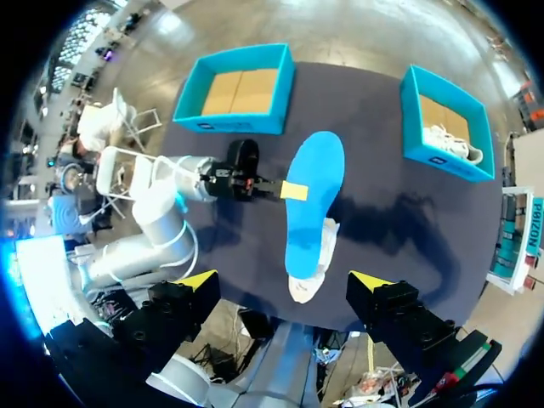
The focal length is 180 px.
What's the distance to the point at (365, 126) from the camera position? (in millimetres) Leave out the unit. 493
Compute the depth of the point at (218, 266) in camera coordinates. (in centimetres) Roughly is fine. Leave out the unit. 63
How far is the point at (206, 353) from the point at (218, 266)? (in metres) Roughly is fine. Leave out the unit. 1.89
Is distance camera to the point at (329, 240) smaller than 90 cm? Yes.
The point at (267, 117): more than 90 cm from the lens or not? No.
